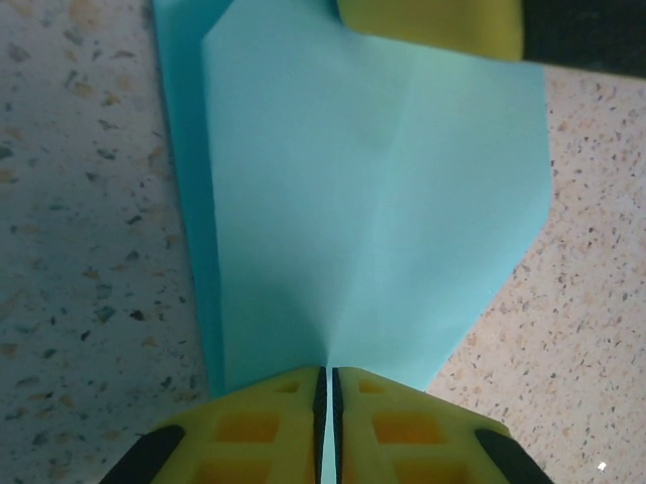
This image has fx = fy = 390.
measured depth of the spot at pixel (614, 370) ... 17.0 cm
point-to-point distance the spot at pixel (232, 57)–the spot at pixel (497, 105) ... 6.8 cm
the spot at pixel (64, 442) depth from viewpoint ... 7.6 cm
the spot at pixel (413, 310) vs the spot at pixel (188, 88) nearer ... The spot at pixel (188, 88)
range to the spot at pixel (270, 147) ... 7.6 cm
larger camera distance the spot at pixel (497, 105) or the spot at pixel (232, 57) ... The spot at pixel (497, 105)
